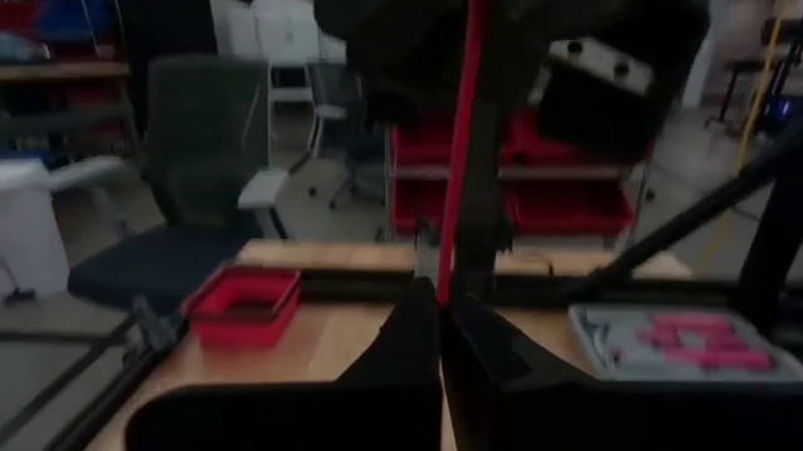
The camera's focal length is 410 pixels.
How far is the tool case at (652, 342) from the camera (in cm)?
45.3
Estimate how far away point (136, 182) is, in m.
3.51
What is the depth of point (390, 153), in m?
1.90
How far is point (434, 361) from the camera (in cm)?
6.4
